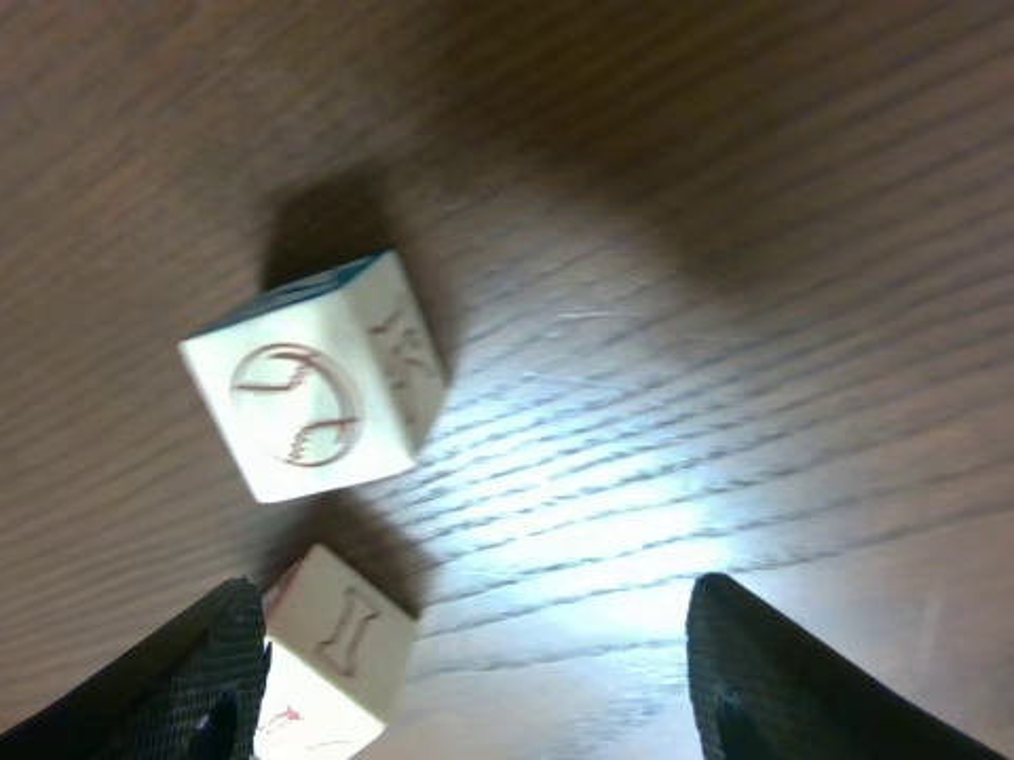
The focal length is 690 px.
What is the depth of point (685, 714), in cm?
15.3
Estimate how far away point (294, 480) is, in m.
0.112
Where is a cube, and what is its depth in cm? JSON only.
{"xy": [315, 370], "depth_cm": 10.4}
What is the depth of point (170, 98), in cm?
12.1
